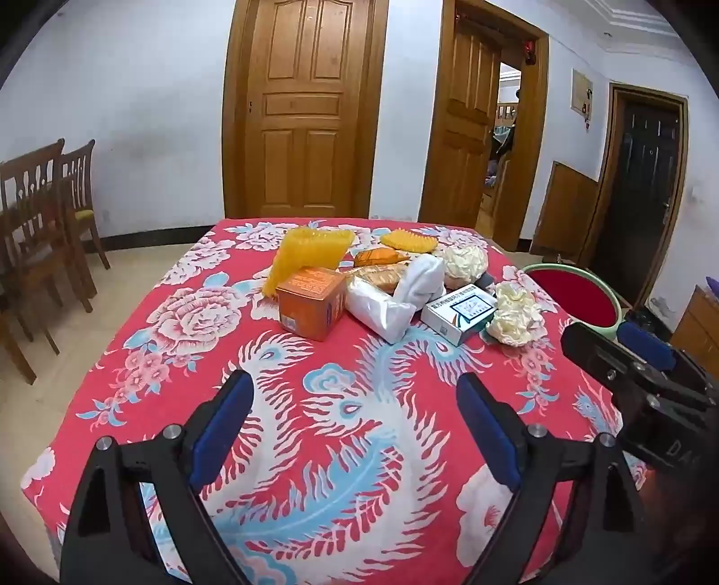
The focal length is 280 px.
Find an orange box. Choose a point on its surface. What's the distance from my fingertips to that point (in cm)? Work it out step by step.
Where the fingertips would meet: at (355, 369), depth ≈ 13.1 cm
Orange box: at (310, 299), depth ≈ 21.5 cm
Forward = object depth − fingertip depth = 21.5 − 13.1 = 8.4 cm
Right of the fingertips ≈ -3.5 cm
Down from the fingertips ≈ -3.3 cm
Total distance = √(forward² + right² + down²) = √(8.4² + (-3.5)² + (-3.3)²) = 9.7 cm
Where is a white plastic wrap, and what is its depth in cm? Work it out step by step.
Position in the image: (388, 317)
Opposite edges: (366, 326), (384, 292)
Apparent size = √((384 − 366)² + (326 − 292)²) = 38 px
Real size ≈ 3.4 cm
Depth = focal length × real size ÷ apparent size = 280 × 3.4 ÷ 38 = 25.1 cm
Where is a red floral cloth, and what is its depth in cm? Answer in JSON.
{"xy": [355, 472], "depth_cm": 13.9}
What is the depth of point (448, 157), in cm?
191.9
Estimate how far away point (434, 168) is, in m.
1.676
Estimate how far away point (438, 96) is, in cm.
138.5
